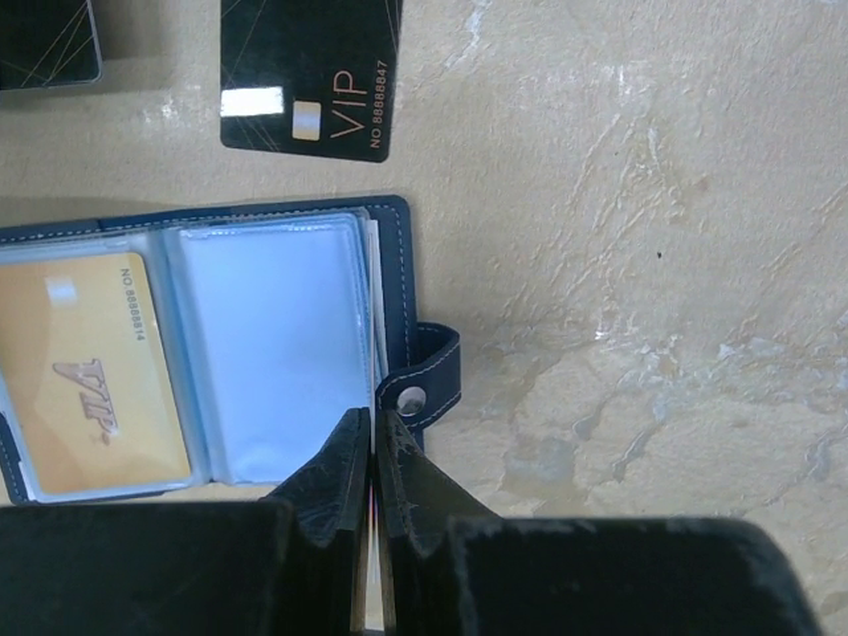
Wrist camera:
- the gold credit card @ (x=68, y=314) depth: 18.8cm
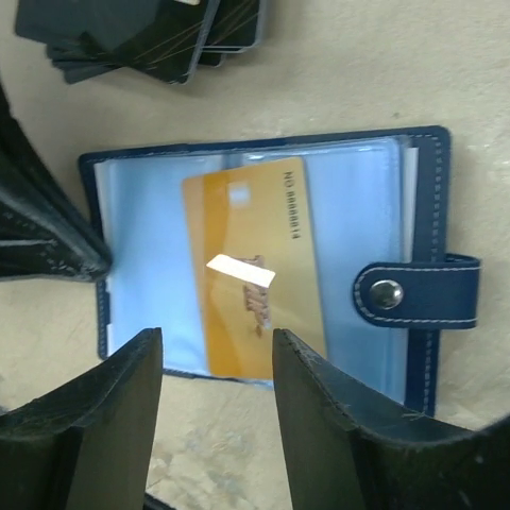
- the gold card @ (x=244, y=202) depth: 18.2cm
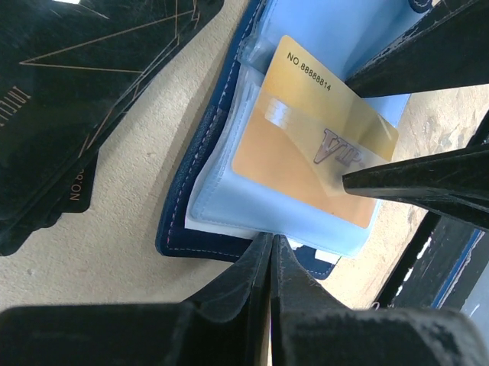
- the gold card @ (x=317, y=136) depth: 13.8cm
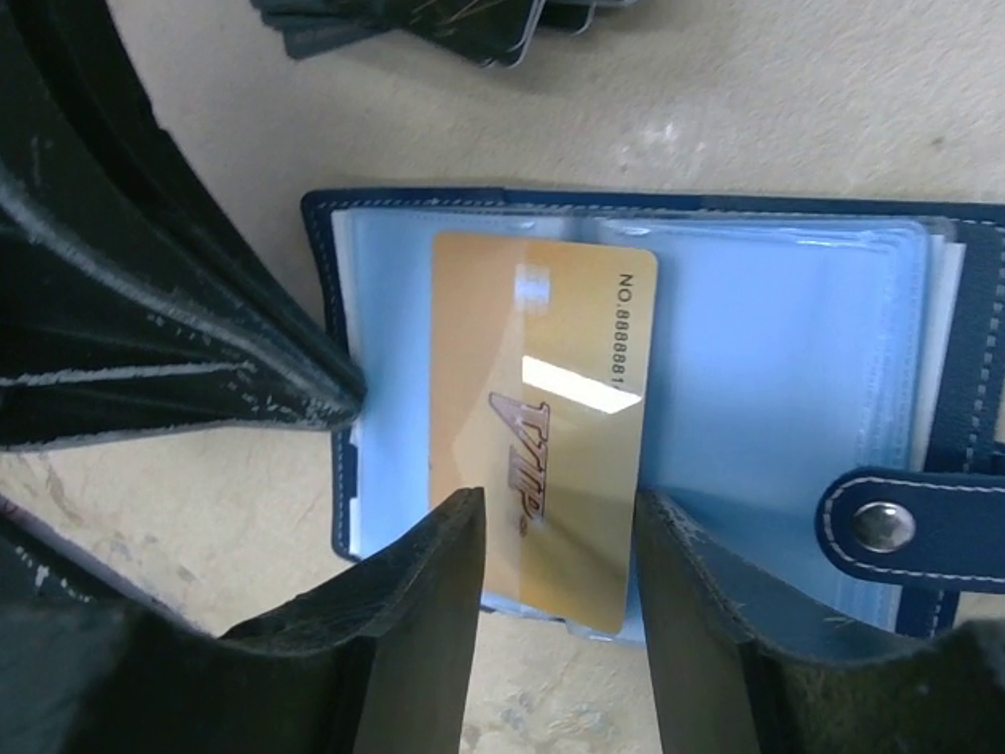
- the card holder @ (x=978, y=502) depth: 12.3cm
